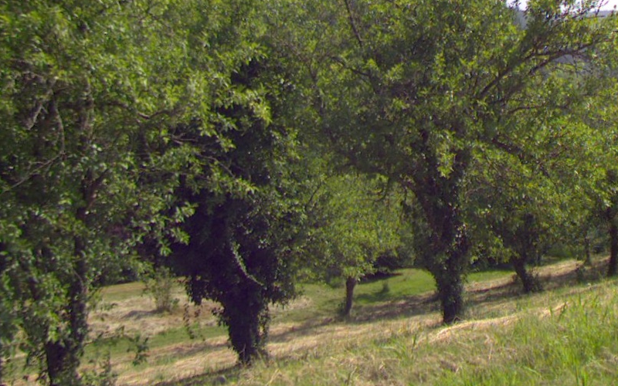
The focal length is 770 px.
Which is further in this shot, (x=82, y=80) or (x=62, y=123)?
(x=82, y=80)

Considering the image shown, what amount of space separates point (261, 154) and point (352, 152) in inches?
109

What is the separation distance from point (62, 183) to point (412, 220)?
16.7ft

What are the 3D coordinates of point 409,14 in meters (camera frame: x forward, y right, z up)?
(9.57, 1.28, 2.19)

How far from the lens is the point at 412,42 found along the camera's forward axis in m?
9.68

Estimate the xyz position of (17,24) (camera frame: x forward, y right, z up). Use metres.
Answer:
(6.28, -2.35, 1.32)

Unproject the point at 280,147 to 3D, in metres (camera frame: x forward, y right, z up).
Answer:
(14.52, -0.53, 0.82)

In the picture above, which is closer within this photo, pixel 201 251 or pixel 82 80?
pixel 82 80

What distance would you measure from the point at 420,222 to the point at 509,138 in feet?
7.79

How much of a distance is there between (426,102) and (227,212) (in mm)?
4787

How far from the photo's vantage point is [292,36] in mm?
10424

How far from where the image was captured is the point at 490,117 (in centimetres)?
908

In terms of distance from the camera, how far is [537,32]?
347 inches

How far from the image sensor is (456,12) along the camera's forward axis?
31.6 feet

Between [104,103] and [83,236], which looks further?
[83,236]

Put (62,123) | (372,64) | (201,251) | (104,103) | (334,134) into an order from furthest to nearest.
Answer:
(201,251)
(334,134)
(372,64)
(104,103)
(62,123)

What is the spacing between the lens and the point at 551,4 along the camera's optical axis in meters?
8.72

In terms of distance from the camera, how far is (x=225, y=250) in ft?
46.1

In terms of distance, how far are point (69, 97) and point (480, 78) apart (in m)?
5.09

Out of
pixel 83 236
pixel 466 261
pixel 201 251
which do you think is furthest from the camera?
pixel 466 261

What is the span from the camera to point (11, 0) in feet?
22.4

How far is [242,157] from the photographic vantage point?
12.5m

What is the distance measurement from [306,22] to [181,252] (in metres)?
5.05
